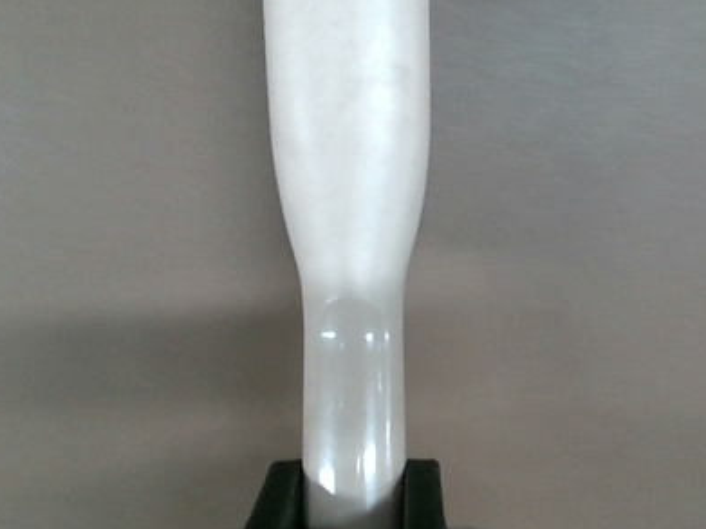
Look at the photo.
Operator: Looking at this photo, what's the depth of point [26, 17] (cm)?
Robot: I'd say 23.2 centimeters.
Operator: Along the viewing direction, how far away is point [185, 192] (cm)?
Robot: Roughly 23.5 centimeters.
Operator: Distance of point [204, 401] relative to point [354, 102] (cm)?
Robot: Just about 12.8 centimeters.
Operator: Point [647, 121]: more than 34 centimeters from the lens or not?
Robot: No.
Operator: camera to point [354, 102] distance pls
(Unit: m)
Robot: The depth is 0.159 meters.
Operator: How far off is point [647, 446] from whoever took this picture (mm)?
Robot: Somewhere near 229 millimeters.
